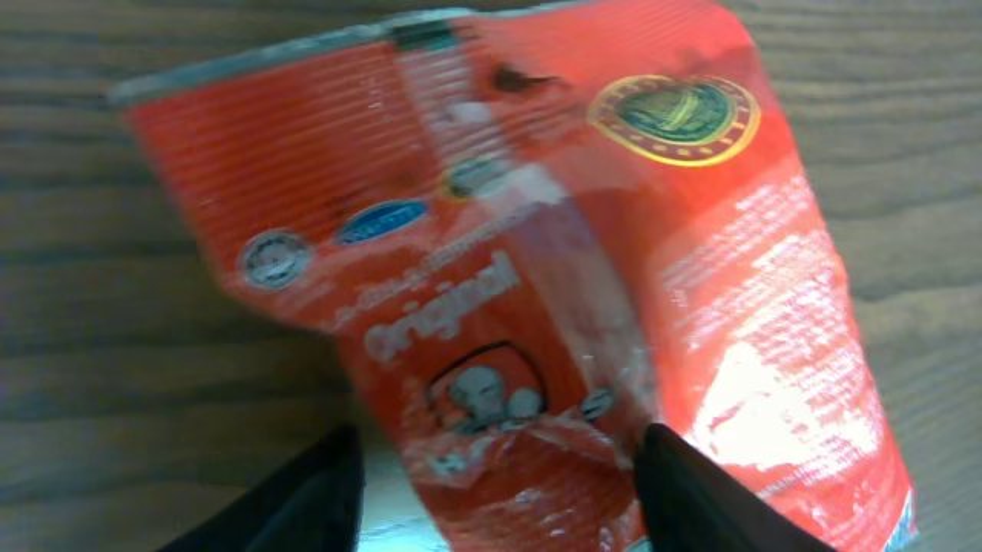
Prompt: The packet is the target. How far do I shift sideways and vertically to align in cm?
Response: right 0.1 / up 4.8

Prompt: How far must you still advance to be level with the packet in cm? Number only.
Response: 1.0

